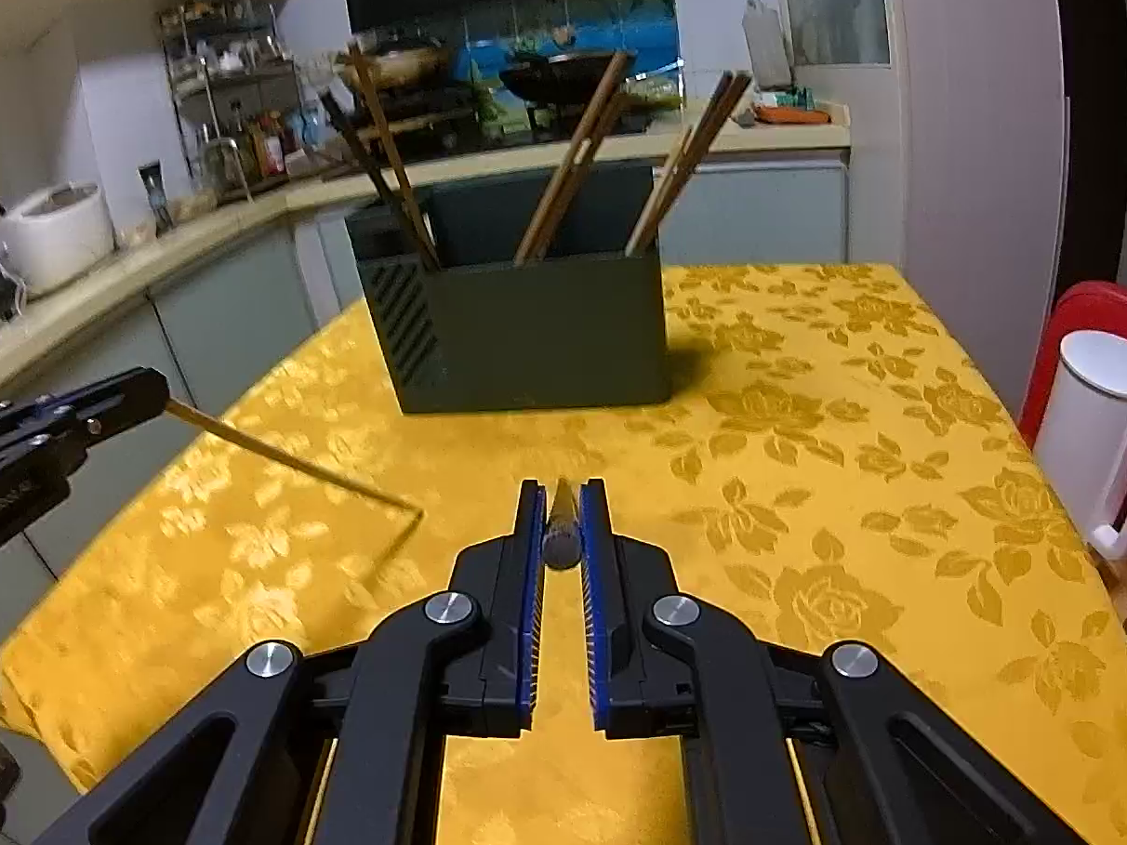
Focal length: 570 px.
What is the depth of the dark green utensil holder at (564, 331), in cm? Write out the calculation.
True size ≈ 16.7 cm
Edges: (497, 175), (517, 409)
Size in pixels = √((517 − 497)² + (409 − 175)²) = 235 px
Distance from the camera = focal length × true size / size in pixels = 570 × 16.7 / 235 = 40.5 cm
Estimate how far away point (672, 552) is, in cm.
27.7
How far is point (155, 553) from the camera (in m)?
0.310
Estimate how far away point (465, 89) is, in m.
1.376
